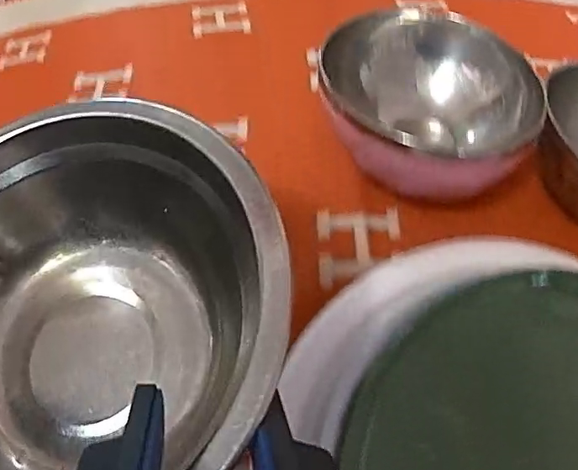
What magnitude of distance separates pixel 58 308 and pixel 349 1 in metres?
0.352

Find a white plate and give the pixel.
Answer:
(313, 362)

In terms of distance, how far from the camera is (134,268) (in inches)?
7.11

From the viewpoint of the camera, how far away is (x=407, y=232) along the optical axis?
0.270m

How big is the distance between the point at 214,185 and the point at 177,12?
31.3 cm

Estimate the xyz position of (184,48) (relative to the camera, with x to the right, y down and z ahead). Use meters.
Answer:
(-0.076, -0.144, 0.371)

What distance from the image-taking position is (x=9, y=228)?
17.7cm

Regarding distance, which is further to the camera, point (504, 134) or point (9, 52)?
point (9, 52)

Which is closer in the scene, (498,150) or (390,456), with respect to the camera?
(390,456)

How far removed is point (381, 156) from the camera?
0.770ft

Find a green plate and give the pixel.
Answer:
(540, 430)

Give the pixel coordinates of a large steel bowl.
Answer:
(70, 295)

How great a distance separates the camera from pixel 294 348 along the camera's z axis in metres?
0.214

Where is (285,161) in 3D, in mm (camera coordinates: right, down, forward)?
(-2, -43, 299)

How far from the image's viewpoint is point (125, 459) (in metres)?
0.085

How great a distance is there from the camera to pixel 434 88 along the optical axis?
0.277 meters

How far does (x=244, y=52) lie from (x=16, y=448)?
307mm

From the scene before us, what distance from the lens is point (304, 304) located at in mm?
246

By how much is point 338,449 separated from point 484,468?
5.9 cm

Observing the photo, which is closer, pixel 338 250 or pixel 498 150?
pixel 498 150
